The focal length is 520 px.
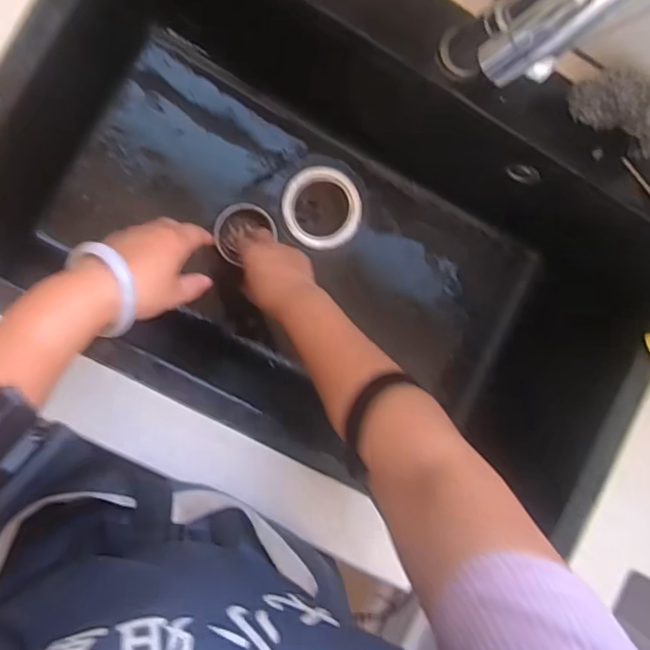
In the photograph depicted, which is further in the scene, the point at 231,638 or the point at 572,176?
the point at 572,176

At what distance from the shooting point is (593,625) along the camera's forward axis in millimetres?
281

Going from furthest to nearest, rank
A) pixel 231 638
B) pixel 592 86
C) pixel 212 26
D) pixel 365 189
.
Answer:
pixel 365 189
pixel 212 26
pixel 592 86
pixel 231 638

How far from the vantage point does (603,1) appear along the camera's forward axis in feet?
0.759

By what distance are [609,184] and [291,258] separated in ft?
1.175

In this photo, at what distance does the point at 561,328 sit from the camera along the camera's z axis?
738 millimetres

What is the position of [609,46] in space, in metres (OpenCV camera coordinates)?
(0.283, -0.289, 0.549)

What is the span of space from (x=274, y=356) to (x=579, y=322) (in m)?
0.383

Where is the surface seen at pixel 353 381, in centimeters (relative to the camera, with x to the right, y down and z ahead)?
(1.8, 4.1, 44.8)

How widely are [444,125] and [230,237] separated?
30.9 centimetres

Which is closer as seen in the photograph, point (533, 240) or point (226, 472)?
point (226, 472)

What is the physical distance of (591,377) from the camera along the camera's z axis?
2.321 ft

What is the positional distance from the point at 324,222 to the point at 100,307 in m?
0.502

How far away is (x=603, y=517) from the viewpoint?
76.4 centimetres

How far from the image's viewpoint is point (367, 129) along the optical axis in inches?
26.69

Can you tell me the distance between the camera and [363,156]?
70.2cm

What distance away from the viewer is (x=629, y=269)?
634mm

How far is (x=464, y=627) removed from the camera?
30.2cm

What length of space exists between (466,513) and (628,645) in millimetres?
99

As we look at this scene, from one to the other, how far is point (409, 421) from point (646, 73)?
1.435 ft

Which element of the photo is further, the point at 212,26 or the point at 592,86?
the point at 212,26

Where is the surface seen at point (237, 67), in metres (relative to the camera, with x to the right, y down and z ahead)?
(-0.115, -0.337, 0.629)

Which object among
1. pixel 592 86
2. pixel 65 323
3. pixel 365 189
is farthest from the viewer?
pixel 365 189
